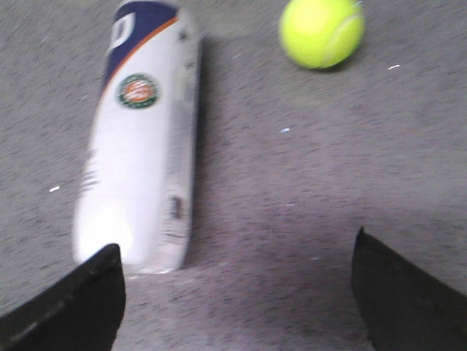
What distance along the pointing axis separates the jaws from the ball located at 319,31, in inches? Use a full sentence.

The forward offset of the ball located at 319,31 from the gripper's fingertips along the tool axis is 8.4 inches.

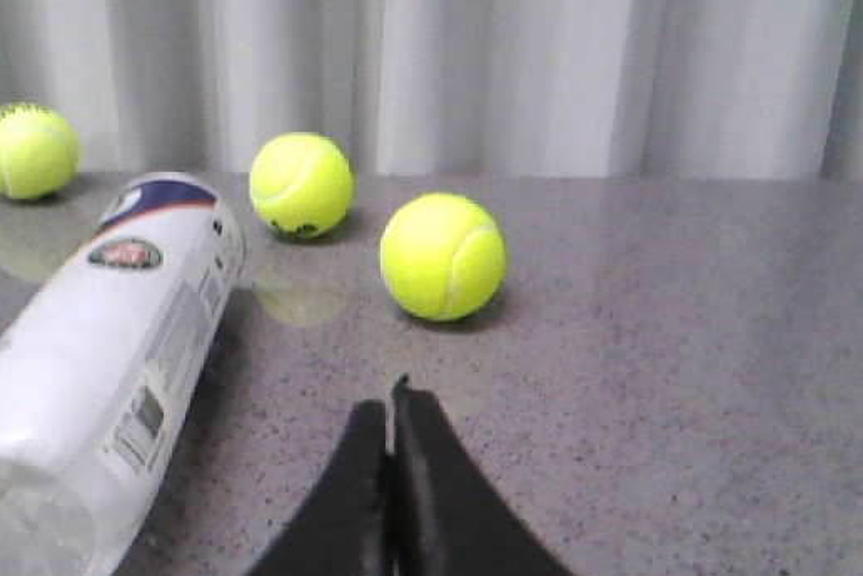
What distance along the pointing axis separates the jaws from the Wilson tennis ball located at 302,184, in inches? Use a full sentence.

The forward offset of the Wilson tennis ball located at 302,184 from the gripper's fingertips along the tool axis is 15.8 inches.

